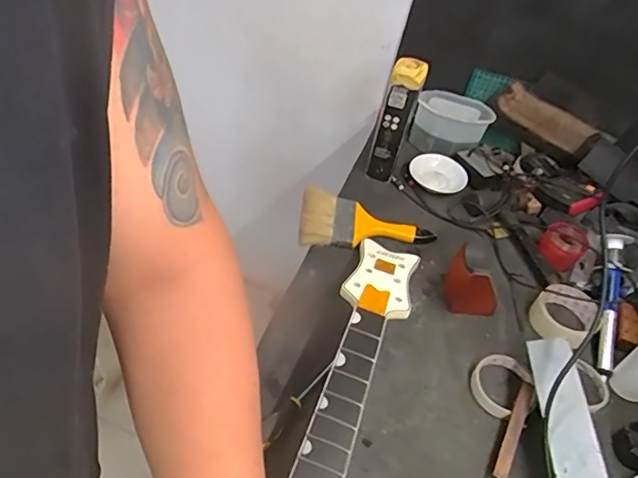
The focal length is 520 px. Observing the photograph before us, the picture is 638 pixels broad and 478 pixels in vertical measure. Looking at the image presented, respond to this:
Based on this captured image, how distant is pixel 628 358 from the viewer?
0.685 meters

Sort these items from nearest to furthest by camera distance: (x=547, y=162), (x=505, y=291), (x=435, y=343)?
(x=435, y=343)
(x=505, y=291)
(x=547, y=162)

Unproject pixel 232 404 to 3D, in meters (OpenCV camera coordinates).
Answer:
(-0.059, 0.112, 0.348)

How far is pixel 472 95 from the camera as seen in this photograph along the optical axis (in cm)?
100.4

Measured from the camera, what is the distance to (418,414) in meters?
0.659

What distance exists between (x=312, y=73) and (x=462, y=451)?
80.4 centimetres

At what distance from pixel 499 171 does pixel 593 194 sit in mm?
159

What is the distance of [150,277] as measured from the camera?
0.333 metres

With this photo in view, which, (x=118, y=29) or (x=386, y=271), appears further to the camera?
(x=386, y=271)

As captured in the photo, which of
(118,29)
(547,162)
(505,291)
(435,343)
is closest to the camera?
(118,29)

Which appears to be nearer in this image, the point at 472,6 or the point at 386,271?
the point at 386,271

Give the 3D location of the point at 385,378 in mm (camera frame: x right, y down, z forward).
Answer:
(88, 185, 690)

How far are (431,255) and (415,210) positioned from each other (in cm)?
11.5

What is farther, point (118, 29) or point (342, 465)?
point (342, 465)

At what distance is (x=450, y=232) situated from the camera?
892mm

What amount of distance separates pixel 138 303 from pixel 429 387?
457 millimetres

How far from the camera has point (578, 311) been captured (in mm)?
791

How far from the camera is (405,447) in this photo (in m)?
0.624

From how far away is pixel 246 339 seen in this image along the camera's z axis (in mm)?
365

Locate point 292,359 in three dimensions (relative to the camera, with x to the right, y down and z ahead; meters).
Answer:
(-0.037, 0.166, 0.708)

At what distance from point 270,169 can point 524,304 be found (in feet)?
1.725

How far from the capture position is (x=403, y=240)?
2.773 feet

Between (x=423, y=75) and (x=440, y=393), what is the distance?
471 millimetres
